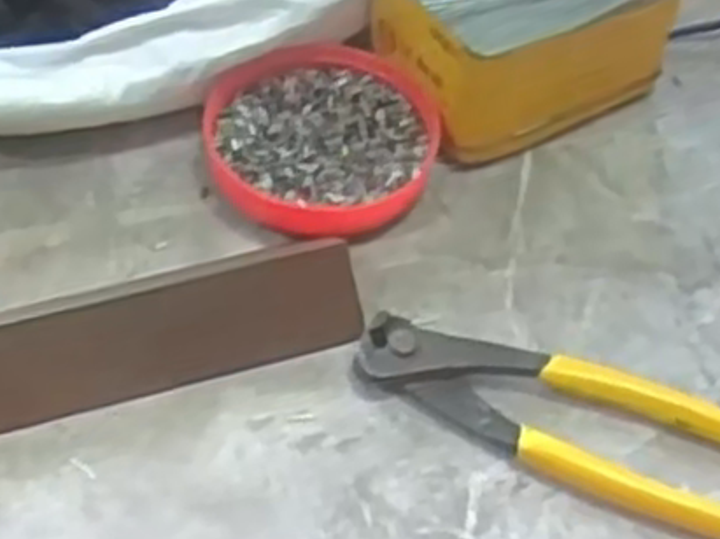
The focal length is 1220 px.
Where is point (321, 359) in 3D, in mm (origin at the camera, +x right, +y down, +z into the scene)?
(-14, 32, 434)

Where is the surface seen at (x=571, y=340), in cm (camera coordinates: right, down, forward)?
(7.7, 2.6, 44.9)

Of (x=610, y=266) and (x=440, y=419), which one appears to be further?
(x=610, y=266)

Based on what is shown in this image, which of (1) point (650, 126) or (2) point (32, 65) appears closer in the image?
(2) point (32, 65)

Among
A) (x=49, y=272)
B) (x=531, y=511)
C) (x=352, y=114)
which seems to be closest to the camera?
(x=531, y=511)

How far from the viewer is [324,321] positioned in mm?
436

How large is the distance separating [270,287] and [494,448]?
0.313 ft

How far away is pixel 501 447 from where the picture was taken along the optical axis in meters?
0.41

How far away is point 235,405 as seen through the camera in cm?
42.1

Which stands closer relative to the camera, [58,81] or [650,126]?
[58,81]

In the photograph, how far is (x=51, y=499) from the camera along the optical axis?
0.39m

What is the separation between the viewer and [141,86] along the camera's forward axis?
0.47 metres

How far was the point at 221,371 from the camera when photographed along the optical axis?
428 mm

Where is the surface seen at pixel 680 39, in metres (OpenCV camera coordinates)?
(0.149, -0.107, 0.579)

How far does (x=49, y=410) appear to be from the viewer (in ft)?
1.34

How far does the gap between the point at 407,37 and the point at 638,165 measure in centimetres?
10.9

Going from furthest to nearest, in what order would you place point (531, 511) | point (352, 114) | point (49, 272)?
point (352, 114)
point (49, 272)
point (531, 511)

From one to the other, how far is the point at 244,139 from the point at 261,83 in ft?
0.10

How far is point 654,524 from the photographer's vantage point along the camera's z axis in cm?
40.4

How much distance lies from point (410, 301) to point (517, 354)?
0.05m

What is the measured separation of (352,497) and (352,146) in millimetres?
155

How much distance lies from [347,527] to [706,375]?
5.70 inches

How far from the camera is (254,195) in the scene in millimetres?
472
